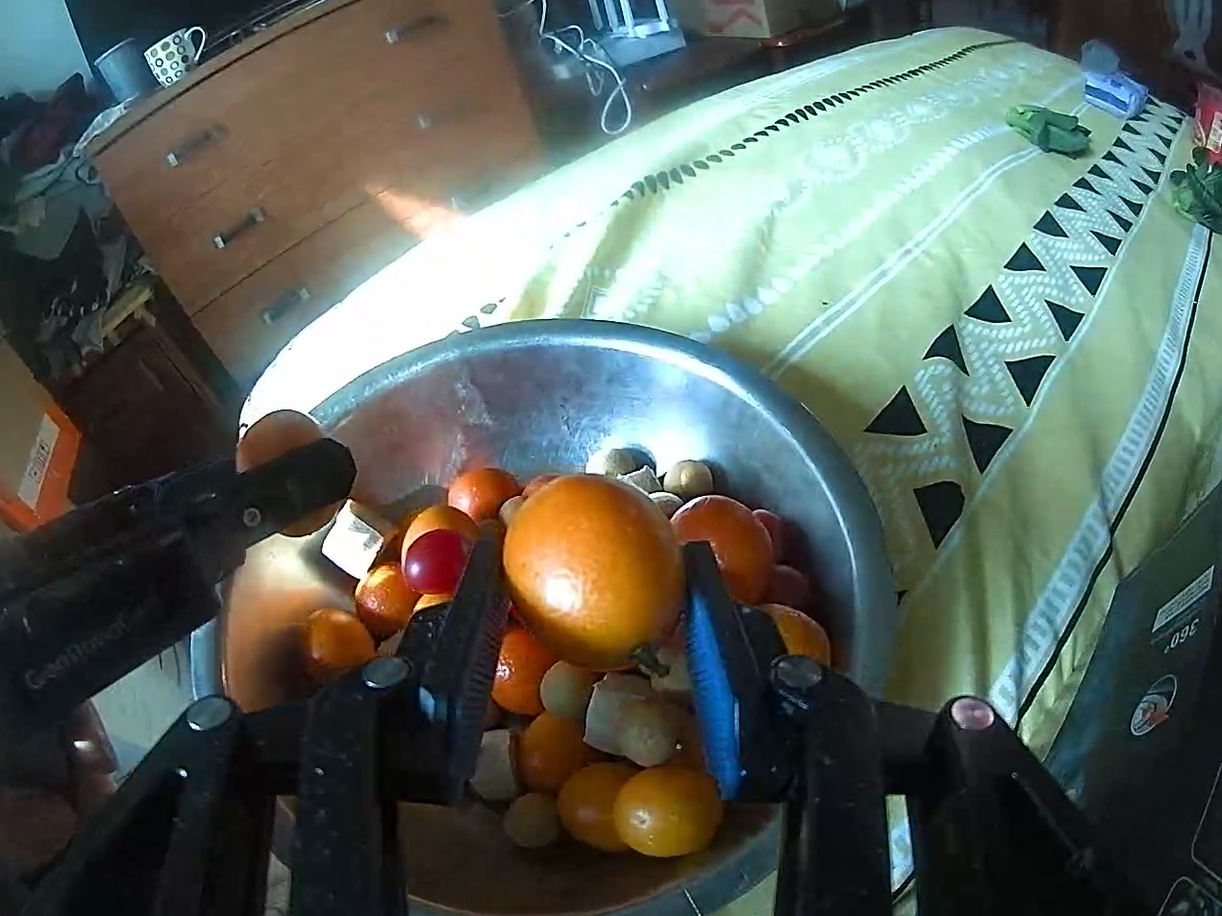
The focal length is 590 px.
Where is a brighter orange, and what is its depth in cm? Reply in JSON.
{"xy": [593, 569], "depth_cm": 9.8}
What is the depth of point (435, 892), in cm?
14.5
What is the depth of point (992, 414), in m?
0.293
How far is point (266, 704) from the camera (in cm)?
20.3
